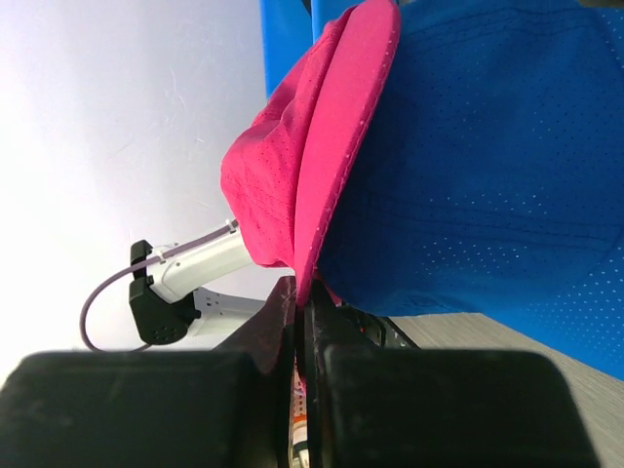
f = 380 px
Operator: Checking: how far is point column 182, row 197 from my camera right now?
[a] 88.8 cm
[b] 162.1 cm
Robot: [a] 88.8 cm
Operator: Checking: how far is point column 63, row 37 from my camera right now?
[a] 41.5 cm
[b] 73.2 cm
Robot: [b] 73.2 cm
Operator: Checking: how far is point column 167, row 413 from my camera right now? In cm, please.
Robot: 3.1 cm
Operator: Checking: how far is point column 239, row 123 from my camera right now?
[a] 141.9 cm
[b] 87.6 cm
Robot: [b] 87.6 cm
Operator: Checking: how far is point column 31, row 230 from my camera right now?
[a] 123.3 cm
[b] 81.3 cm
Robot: [b] 81.3 cm
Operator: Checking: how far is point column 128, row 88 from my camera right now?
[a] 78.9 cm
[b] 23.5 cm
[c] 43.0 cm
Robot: [a] 78.9 cm
